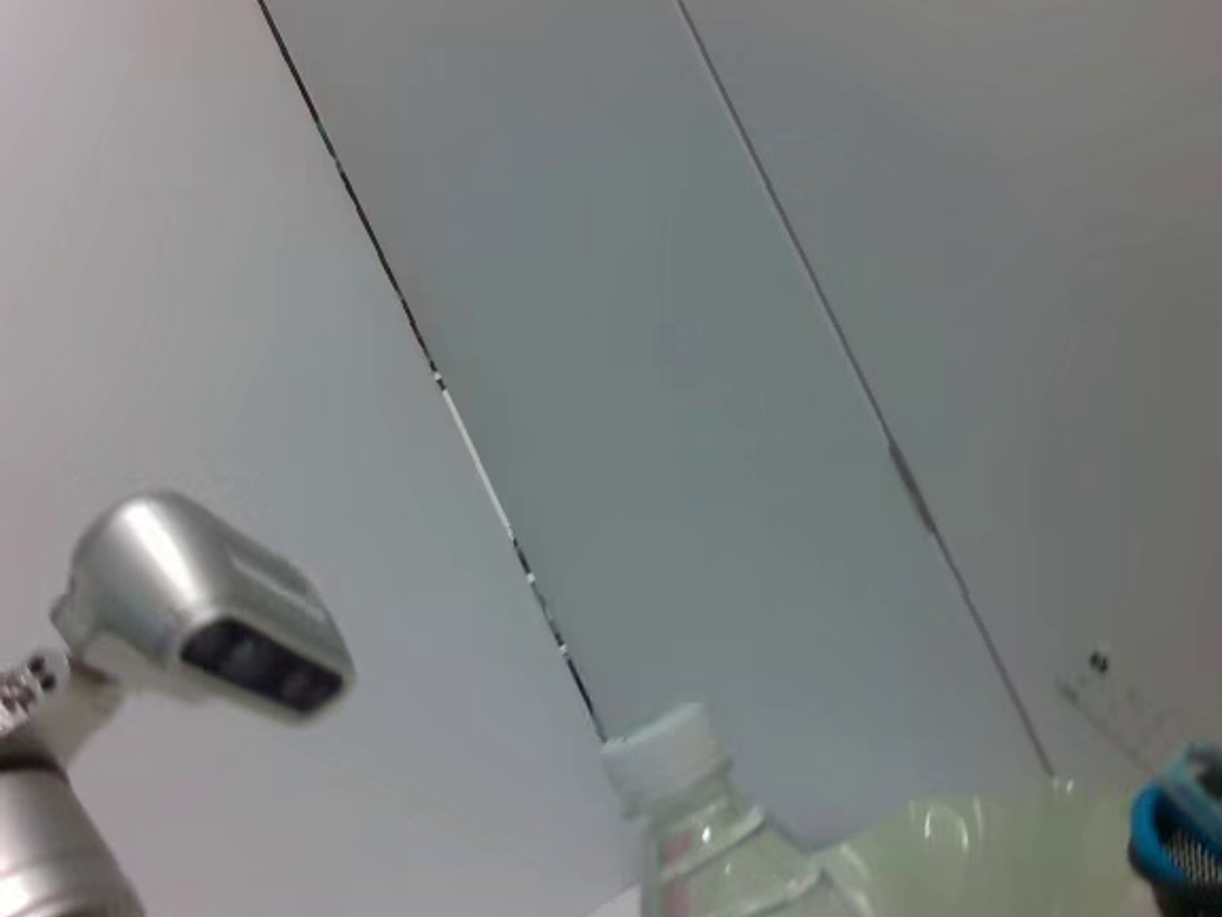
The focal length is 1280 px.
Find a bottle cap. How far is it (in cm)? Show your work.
Location: (662, 758)
Endpoints: (613, 782), (712, 733)
Size in the image = sqrt((712 - 613)**2 + (782 - 733)**2) = 110 px
Real size ~ 2.9 cm
Distance from the camera = focal length * real size / size in the image = 1280 * 2.9 / 110 = 33.7 cm
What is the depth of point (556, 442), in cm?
86.2
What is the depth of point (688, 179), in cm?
67.8
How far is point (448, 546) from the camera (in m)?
0.921
